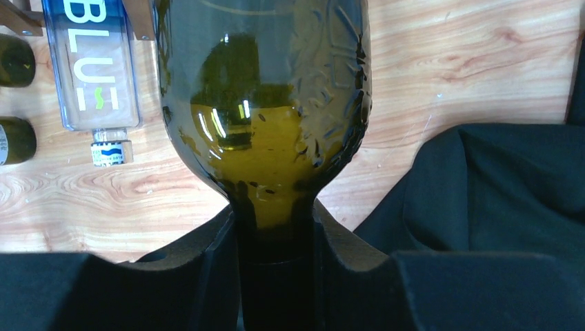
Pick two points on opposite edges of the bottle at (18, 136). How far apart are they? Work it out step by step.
Actual size ~ 6.8 cm
Edge pixels: (18, 118), (18, 163)
Apparent size = 163 - 118 = 45 px
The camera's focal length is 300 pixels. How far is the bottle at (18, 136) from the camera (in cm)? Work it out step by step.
Depth = focal length * actual size / apparent size = 300 * 6.8 / 45 = 45.3 cm
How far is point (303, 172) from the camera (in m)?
0.095
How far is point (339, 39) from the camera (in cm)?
8.8
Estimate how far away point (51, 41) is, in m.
0.244
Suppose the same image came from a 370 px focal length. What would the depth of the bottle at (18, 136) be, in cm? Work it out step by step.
Depth = focal length * actual size / apparent size = 370 * 6.8 / 45 = 55.9 cm
